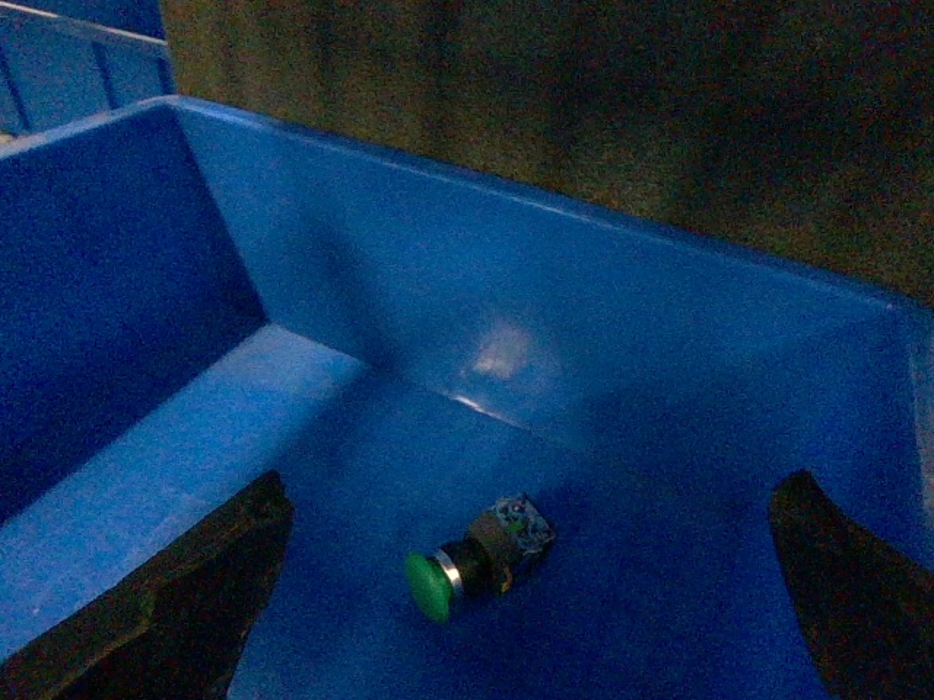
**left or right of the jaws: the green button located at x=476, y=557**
left

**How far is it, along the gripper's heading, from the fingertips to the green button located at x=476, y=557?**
roughly 13.2cm

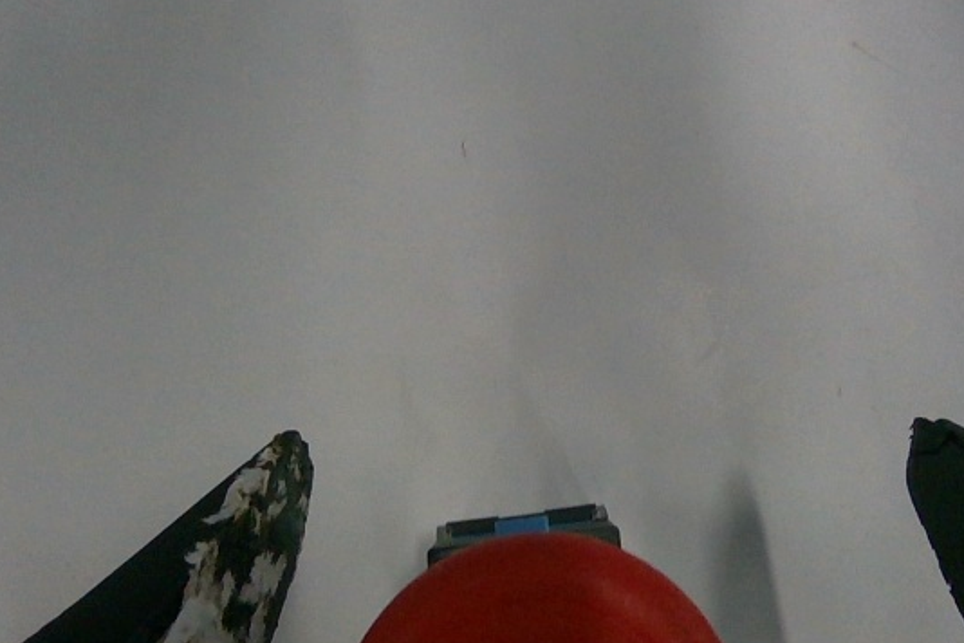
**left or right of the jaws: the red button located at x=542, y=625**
left

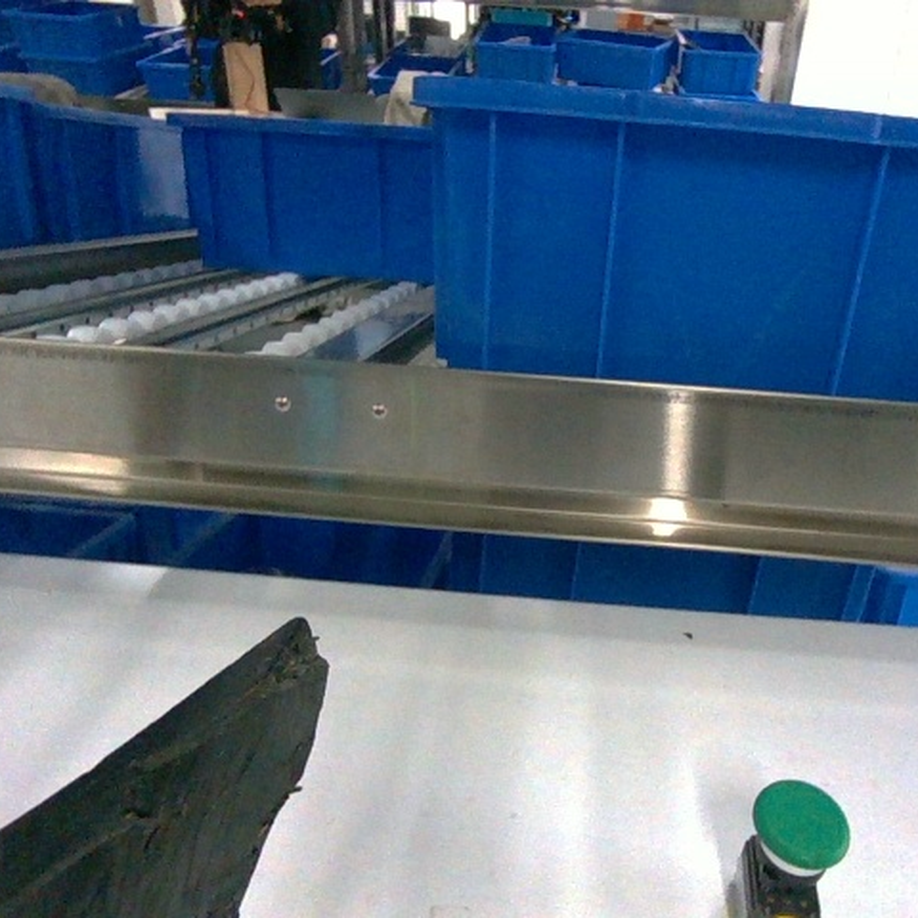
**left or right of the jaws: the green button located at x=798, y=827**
right

